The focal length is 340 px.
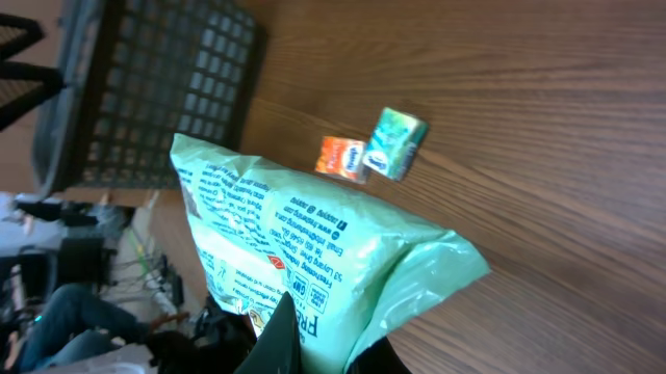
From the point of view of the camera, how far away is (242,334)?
20.60 inches

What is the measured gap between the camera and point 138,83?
49.1 centimetres

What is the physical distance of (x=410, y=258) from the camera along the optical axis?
2.75 inches

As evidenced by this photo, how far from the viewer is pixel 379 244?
70 millimetres

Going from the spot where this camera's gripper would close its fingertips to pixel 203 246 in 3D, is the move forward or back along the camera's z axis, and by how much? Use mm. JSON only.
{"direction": "forward", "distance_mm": 21}

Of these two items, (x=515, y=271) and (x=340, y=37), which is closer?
(x=515, y=271)

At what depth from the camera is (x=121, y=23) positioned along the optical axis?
0.449 meters

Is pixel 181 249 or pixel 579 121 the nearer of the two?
pixel 579 121

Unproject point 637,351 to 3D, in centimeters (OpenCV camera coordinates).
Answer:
(23.0, 12.5, 25.1)

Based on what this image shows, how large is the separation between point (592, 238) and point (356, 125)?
0.293 m

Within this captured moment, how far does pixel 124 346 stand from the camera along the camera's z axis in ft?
1.352

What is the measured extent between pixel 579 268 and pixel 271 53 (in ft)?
1.885

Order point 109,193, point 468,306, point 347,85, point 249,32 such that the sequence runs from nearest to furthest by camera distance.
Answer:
point 468,306
point 347,85
point 249,32
point 109,193

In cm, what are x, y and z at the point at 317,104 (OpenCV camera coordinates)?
(-1.9, -12.7, 52.7)

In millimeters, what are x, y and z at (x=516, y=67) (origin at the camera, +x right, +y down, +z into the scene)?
(188, -120, 337)

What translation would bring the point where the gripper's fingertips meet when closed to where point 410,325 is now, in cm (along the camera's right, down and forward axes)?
(9.0, 12.1, 28.0)

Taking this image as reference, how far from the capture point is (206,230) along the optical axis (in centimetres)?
11.2

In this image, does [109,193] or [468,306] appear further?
[109,193]

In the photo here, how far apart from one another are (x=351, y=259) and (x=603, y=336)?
30.4cm

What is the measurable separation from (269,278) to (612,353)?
30.3cm

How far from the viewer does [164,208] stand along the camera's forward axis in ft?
2.824

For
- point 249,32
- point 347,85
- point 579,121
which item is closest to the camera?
point 579,121

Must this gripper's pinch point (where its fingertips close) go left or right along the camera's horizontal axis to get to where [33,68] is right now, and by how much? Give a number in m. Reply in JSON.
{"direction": "left", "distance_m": 0.220}

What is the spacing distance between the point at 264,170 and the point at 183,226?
74.8 cm

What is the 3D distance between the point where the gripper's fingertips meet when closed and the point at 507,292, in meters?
0.283

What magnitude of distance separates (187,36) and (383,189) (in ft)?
1.266

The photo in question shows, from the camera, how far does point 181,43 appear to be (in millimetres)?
519
